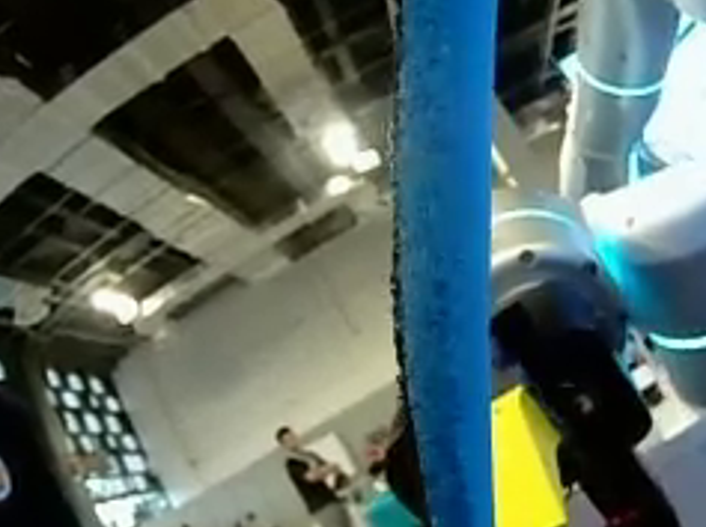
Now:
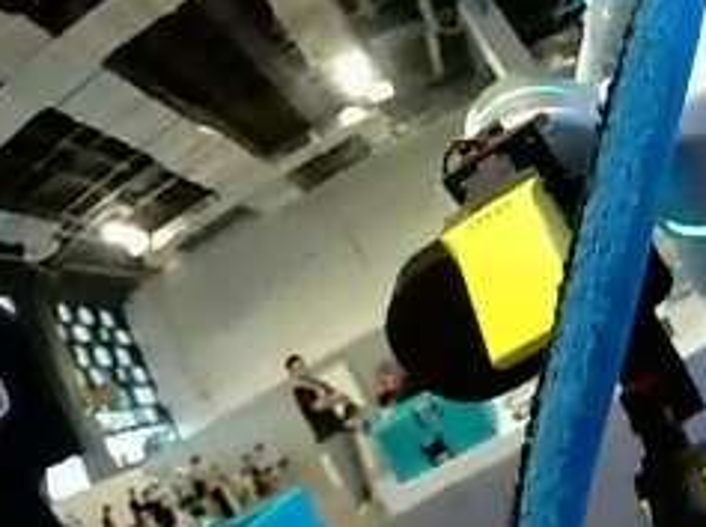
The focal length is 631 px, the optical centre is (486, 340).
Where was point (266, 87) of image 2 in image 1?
[254, 157]
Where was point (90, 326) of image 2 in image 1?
[80, 392]
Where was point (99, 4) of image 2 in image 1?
[89, 70]
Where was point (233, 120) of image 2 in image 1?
[222, 189]
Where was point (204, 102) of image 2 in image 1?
[192, 171]
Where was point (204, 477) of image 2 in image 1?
out of view
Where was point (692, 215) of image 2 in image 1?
[676, 329]
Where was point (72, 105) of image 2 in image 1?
[62, 171]
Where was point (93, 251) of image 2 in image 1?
[83, 317]
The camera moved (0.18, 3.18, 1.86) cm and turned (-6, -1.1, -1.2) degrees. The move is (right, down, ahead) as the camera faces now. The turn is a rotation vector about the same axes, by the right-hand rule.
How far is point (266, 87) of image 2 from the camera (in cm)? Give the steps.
Same point in image 1: (254, 157)
Lens distortion: too large to triangulate
Depth ~ 719.3 cm
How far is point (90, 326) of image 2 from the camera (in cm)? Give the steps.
Same point in image 1: (80, 392)
Lens distortion: too large to triangulate
Depth ~ 772.8 cm
